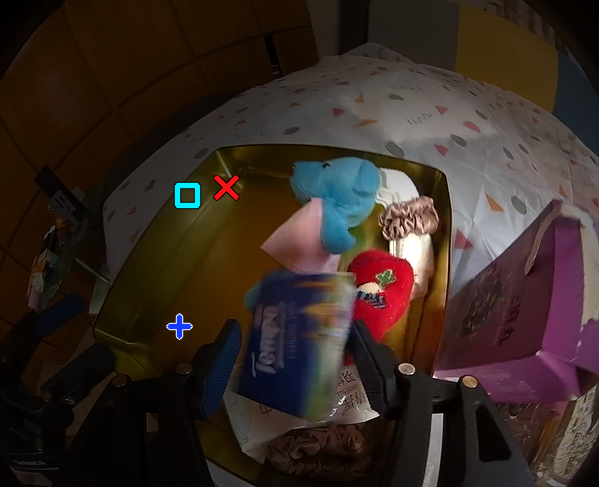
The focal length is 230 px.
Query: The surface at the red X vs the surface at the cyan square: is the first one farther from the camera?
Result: yes
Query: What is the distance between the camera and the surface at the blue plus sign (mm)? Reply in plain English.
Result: Roughly 207 mm.
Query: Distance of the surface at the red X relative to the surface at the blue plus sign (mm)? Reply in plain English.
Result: Approximately 192 mm.
